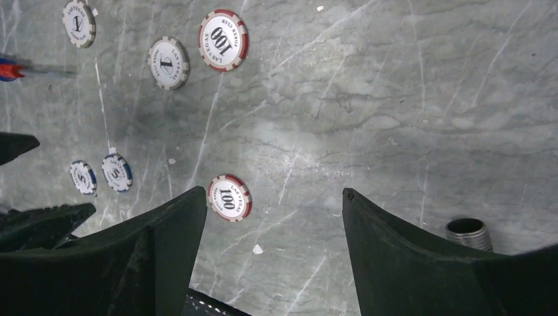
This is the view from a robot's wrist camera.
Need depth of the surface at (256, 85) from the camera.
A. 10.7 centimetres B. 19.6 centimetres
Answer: B.
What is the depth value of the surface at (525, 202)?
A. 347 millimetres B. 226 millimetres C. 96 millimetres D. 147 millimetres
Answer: D.
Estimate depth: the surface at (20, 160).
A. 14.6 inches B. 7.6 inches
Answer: A.
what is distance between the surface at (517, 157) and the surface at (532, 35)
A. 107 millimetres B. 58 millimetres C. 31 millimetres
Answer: B.
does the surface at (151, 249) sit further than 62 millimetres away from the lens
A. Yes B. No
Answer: A.
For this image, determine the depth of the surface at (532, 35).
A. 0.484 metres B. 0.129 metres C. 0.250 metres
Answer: B.
